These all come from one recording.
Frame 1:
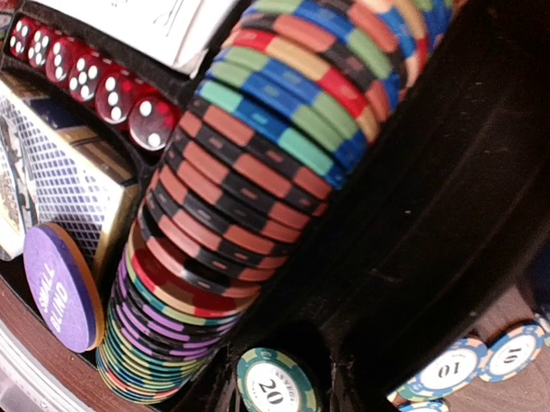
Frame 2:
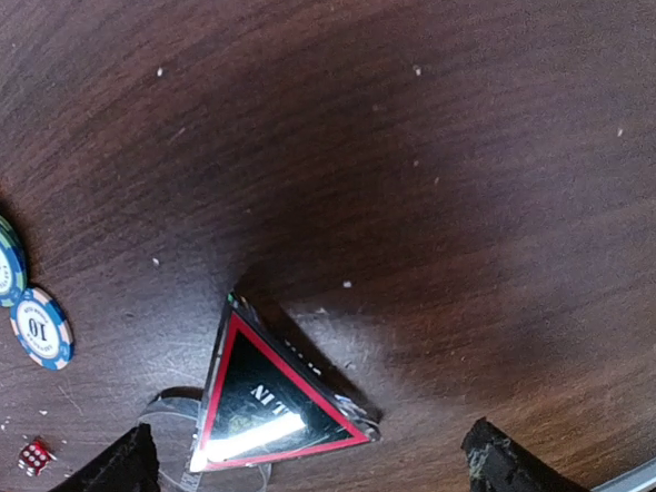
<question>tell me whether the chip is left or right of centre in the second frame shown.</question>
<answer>left</answer>
